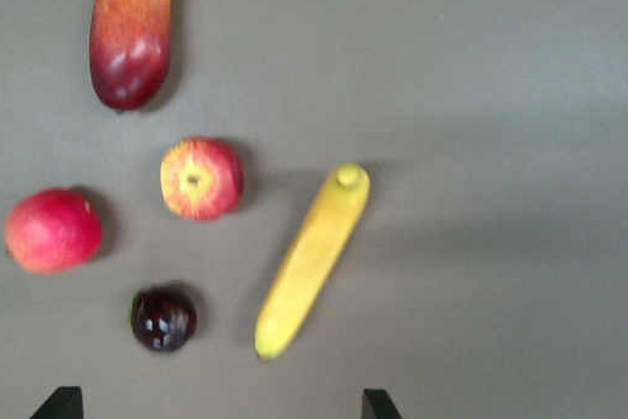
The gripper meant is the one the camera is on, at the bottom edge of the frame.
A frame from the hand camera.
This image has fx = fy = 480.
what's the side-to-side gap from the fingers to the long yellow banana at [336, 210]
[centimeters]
7.7 to the right
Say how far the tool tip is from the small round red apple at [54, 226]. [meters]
0.286
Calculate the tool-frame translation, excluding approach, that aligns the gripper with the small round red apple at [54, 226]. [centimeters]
15.5 to the left, then 4.9 up
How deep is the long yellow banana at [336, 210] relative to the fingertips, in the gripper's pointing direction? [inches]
8.5
